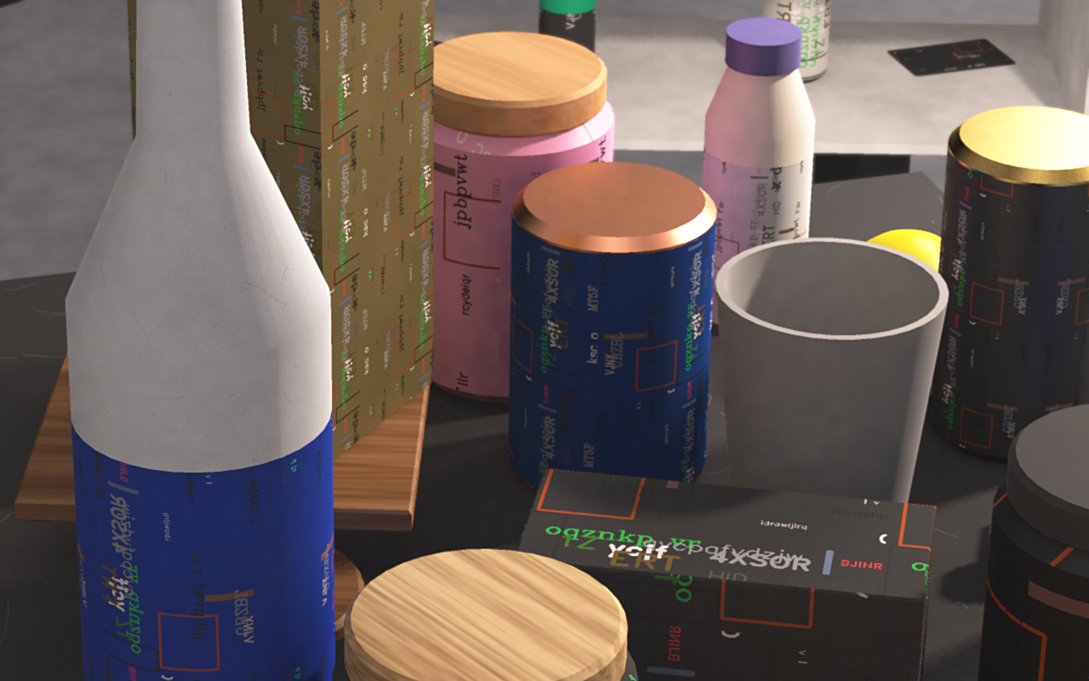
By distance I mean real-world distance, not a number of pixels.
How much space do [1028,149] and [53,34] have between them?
9.304ft

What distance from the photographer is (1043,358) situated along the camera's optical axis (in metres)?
1.265

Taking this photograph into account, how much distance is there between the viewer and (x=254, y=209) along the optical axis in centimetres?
95.5

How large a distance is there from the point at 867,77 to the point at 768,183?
1.263 meters

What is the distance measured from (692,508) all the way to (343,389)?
0.396 ft

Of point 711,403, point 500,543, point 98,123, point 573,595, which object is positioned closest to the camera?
point 573,595

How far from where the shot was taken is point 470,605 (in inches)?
39.27

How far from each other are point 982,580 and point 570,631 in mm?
271

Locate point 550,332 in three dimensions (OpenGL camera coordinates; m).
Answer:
(0.002, 0.003, -1.225)

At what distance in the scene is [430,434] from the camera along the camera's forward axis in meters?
1.303

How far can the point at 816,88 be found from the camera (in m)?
2.582

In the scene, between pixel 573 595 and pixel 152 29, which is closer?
pixel 152 29

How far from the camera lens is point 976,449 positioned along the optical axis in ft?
4.223

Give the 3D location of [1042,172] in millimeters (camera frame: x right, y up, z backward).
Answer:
(180, 61, -1234)

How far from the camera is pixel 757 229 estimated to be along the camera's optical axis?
1366 millimetres

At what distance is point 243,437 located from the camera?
0.964 meters

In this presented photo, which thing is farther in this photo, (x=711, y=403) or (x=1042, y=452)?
(x=711, y=403)

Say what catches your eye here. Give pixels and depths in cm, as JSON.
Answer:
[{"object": "can", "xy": [610, 323], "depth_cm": 121.5}, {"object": "cup", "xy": [827, 384], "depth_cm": 114.0}]
